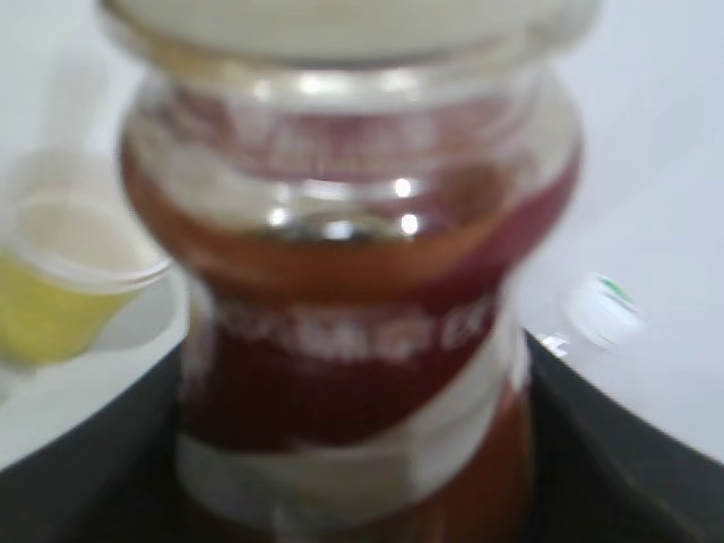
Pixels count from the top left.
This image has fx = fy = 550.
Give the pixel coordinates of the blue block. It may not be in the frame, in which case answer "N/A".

N/A

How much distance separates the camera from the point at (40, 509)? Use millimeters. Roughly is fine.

62 mm

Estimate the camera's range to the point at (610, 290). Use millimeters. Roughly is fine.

360 mm

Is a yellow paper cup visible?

Yes

